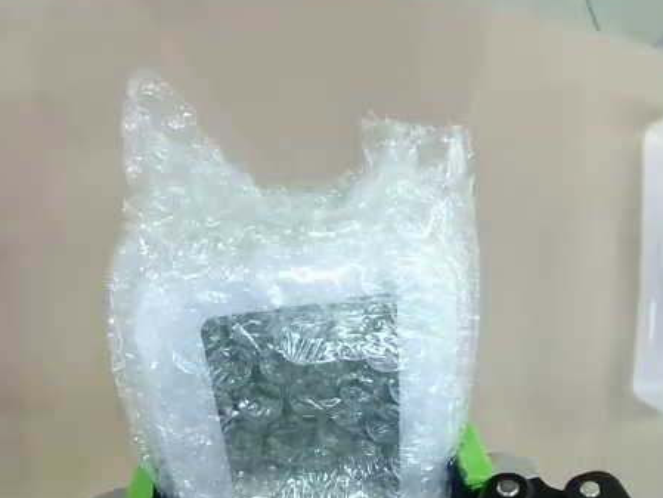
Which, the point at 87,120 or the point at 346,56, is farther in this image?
the point at 346,56

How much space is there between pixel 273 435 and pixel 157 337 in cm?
3.2

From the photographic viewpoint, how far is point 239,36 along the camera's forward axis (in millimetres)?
428

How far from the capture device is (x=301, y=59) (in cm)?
43.7

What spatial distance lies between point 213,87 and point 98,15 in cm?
12.7

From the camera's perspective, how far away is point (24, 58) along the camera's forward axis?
39.1cm

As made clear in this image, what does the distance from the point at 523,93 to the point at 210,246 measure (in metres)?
0.456

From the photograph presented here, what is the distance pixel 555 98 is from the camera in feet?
1.587

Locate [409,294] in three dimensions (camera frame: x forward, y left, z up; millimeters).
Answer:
(104, -15, -9)

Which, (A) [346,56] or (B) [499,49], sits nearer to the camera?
(A) [346,56]

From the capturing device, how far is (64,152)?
0.397 metres

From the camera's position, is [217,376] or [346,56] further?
[346,56]

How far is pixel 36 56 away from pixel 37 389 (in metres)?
0.287

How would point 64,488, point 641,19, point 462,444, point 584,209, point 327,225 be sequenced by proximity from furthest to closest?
point 641,19 > point 584,209 > point 64,488 > point 462,444 > point 327,225

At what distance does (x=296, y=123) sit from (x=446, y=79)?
146 millimetres

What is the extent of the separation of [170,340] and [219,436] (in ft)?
0.080

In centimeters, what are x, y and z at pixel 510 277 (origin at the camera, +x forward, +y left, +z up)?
(46.5, -16.2, -2.4)

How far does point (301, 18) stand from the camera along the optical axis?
1.440ft

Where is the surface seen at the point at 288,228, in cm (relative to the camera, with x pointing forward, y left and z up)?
(10.0, 0.8, 0.4)

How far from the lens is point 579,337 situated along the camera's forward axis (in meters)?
0.478

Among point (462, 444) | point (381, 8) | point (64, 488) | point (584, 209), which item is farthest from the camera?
point (584, 209)

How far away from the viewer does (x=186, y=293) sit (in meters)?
0.096

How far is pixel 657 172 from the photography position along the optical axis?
1.539 ft
